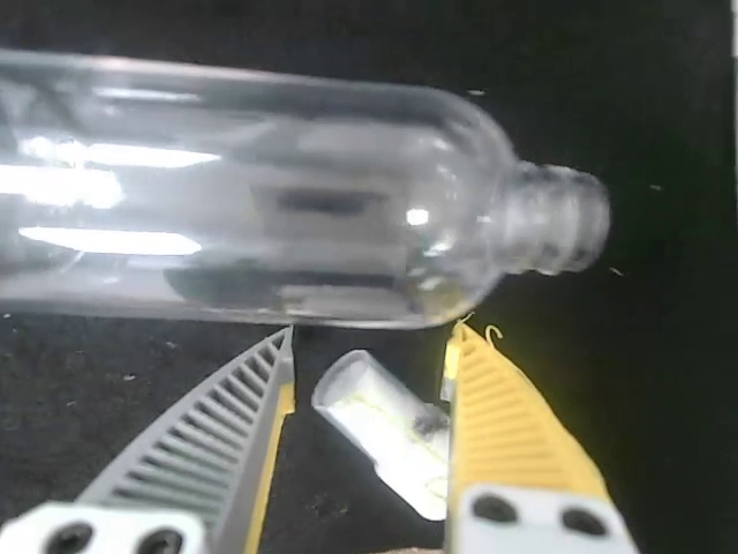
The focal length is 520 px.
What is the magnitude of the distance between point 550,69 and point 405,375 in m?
0.079

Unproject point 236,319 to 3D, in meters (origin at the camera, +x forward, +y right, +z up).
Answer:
(0.130, -0.029, -0.012)

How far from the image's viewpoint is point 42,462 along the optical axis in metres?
0.148

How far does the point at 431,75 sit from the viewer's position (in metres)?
0.110

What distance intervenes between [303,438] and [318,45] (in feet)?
0.326

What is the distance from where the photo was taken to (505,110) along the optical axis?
113 millimetres

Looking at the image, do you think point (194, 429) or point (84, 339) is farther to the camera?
point (84, 339)

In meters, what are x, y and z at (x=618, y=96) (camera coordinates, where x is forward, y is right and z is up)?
(0.111, 0.056, 0.037)

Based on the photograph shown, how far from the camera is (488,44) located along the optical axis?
10.8 cm

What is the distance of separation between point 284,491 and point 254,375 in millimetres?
58

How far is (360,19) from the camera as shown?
10.6 centimetres

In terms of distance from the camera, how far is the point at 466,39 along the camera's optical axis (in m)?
0.107

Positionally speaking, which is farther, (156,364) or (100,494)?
(156,364)

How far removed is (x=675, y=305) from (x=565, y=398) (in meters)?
0.036

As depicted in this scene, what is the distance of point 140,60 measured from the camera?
0.110 meters

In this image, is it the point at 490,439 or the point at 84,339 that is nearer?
the point at 490,439

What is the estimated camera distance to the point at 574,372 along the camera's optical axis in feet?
0.449

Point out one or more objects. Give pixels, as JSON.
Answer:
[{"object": "clear bottle", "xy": [253, 196]}]
